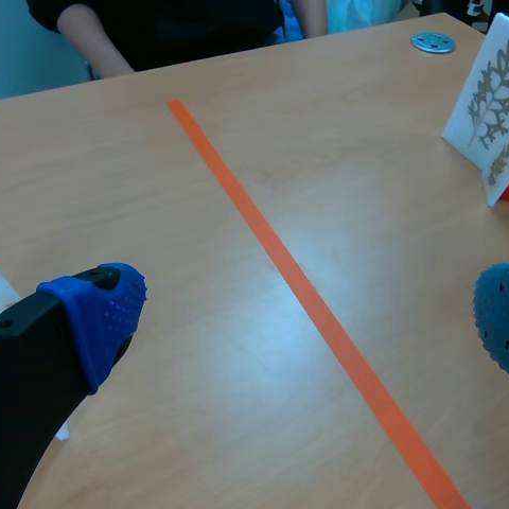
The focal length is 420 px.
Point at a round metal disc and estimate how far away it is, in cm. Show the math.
Pixel: (427, 41)
Opposite edges: (410, 40), (455, 44)
Apparent size = √((455 - 410)² + (44 - 40)²) = 45 px
Actual size ≈ 7.4 cm
Depth = focal length × actual size / apparent size = 420 × 7.4 / 45 = 69.1 cm
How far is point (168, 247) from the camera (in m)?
0.40
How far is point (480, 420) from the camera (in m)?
0.31
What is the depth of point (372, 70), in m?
0.62
